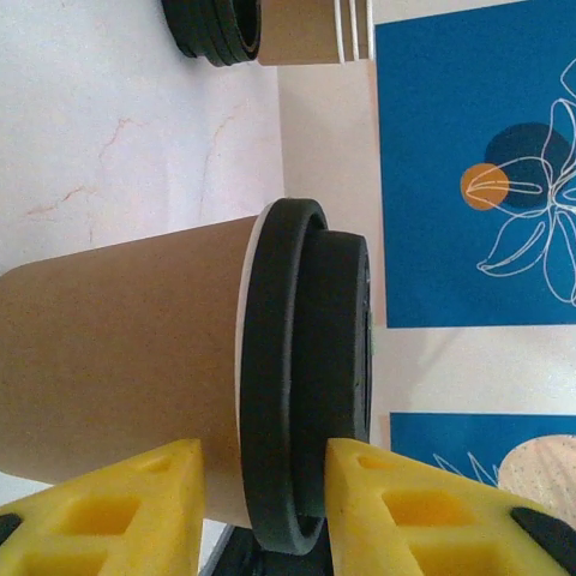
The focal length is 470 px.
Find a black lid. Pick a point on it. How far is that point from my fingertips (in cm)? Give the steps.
Where the fingertips would meet: at (264, 462), depth ≈ 9.4 cm
Black lid: at (305, 377), depth ≈ 9.5 cm
Ahead = object depth - fingertip depth = 9.5 - 9.4 = 0.1 cm
Right of the fingertips ≈ 0.8 cm
Down from the fingertips ≈ -1.7 cm
Straight-line distance = sqrt(ahead^2 + right^2 + down^2) = sqrt(0.1^2 + 0.8^2 + (-1.7)^2) = 1.9 cm
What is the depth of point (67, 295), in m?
0.12
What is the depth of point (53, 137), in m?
0.17
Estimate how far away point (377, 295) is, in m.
0.67
